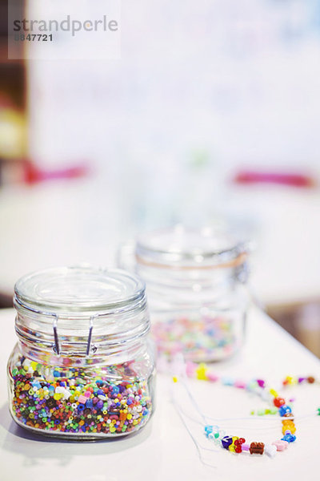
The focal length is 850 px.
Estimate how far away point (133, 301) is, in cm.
63.7
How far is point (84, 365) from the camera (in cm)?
62.8
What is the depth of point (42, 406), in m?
0.616
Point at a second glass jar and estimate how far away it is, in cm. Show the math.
Location: (193, 290)
Opposite edges: (169, 229), (220, 359)
Apparent size = √((220 - 169)² + (359 - 229)²) = 140 px
Actual size ≈ 13.1 cm
Distance = focal length · actual size / apparent size = 850 · 13.1 / 140 = 79.5 cm
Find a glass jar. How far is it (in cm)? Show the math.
Location: (82, 353)
Opposite edges: (77, 267), (85, 438)
Apparent size = √((85 - 77)² + (438 - 267)²) = 171 px
Actual size ≈ 12.7 cm
Distance = focal length · actual size / apparent size = 850 · 12.7 / 171 = 63.1 cm
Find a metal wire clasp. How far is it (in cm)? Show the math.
Location: (57, 337)
Opposite edges: (54, 336), (91, 337)
Apparent size = √((91 - 54)² + (337 - 336)²) = 37 px
Actual size ≈ 2.7 cm
Distance = focal length · actual size / apparent size = 850 · 2.7 / 37 = 62.0 cm
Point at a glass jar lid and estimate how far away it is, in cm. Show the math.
Location: (81, 311)
Opposite edges: (17, 311), (146, 311)
Apparent size = 146 - 17 = 129 px
Actual size ≈ 9.7 cm
Distance = focal length · actual size / apparent size = 850 · 9.7 / 129 = 63.9 cm
